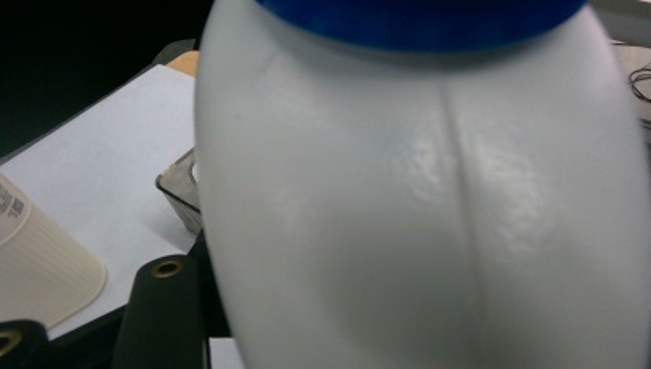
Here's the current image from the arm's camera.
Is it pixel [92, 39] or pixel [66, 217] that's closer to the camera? Pixel [66, 217].
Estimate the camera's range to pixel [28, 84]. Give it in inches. 46.0 in.
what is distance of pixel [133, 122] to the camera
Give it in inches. 18.4 in.
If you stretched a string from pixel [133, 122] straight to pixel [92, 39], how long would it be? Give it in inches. 42.7 in.
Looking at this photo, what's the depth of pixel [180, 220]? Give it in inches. 14.6 in.
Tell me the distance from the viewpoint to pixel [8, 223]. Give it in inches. 9.0 in.
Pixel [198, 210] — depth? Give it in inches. 11.4 in.
